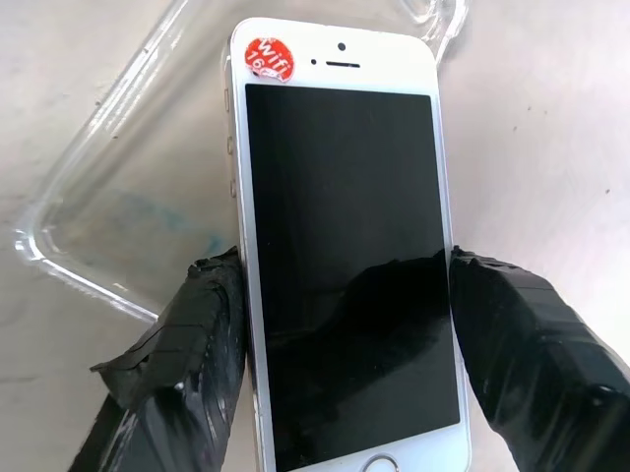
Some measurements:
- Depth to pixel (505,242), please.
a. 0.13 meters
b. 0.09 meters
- a
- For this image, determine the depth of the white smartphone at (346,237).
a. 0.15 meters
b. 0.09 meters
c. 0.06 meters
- b
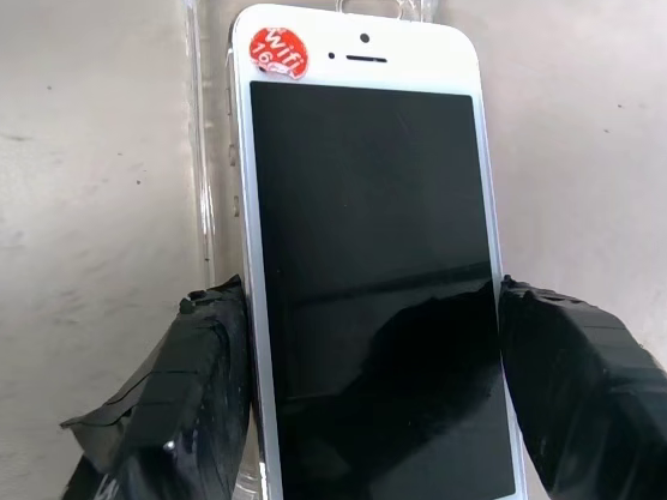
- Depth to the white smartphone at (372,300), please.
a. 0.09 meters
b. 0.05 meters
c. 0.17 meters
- a
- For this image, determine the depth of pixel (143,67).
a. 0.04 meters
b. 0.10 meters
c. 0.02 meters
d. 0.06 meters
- b
